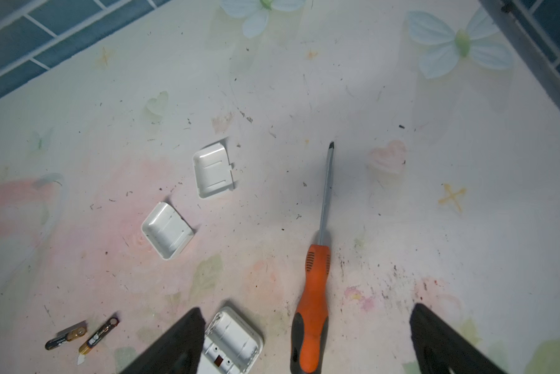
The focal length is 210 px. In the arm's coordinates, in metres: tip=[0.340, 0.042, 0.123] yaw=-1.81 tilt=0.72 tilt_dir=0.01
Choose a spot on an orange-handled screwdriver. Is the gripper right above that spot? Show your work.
Orange-handled screwdriver: at (315, 292)
Spot straight below the gripper: (325, 282)
Offset right in the picture ≈ -0.008 m
Offset up in the picture ≈ -0.007 m
Picture right, in the arm's axes = (cos(yaw), sin(yaw)) = (cos(-1.81), sin(-1.81)) = (-0.237, -0.972)
Picture up, in the arm's axes = (-sin(yaw), cos(yaw)) = (0.972, -0.237)
Move = offset right × picture right + offset up × picture up = -0.008 × (-0.237, -0.972) + (-0.007) × (0.972, -0.237) = (-0.005, 0.009) m
New position = tip + move = (0.340, 0.042) + (-0.005, 0.009) = (0.335, 0.051) m
Length of the move = √((-0.005)² + 0.009²) = 0.010 m
Lined up (within 0.02 m)? 0.010 < 0.02, so yes
